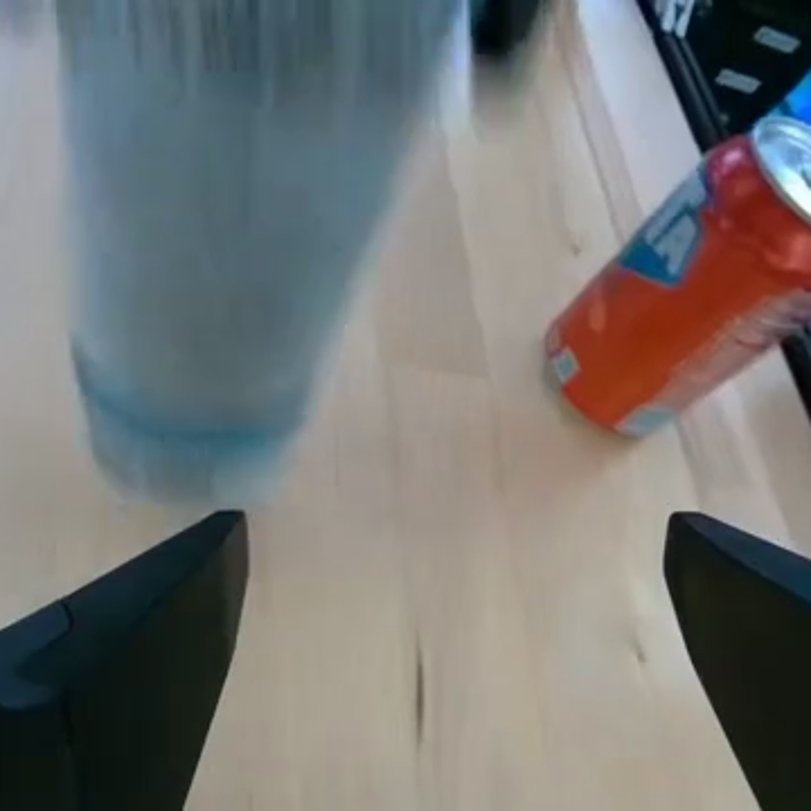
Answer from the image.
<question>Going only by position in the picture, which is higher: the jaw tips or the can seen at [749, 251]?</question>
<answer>The can seen at [749, 251]</answer>
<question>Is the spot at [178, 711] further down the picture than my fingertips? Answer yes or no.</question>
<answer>Yes</answer>
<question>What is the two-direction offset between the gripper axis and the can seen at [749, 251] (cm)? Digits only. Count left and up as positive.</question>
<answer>(-10.3, +2.5)</answer>
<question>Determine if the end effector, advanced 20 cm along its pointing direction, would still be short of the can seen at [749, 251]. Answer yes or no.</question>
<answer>No</answer>
